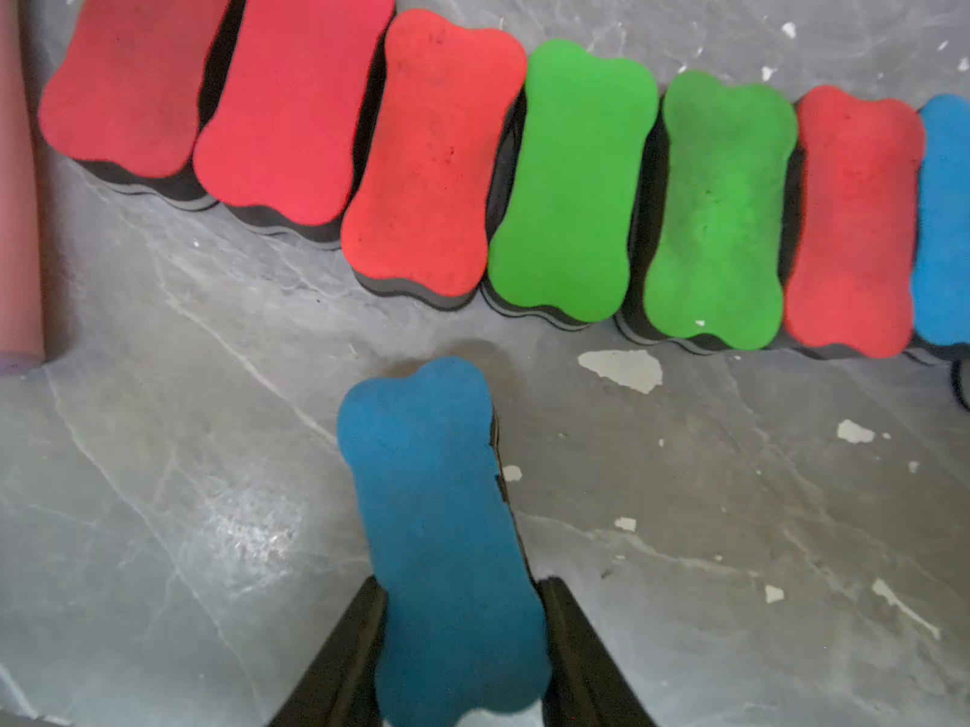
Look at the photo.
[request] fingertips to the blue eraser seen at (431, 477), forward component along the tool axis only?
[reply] Close to 1.1 centimeters.
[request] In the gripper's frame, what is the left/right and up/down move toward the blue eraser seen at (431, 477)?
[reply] It's 0.7 centimeters left and 2.4 centimeters up in the gripper's frame.
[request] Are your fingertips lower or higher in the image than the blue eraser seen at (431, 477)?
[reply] The fingertips are lower in the image.
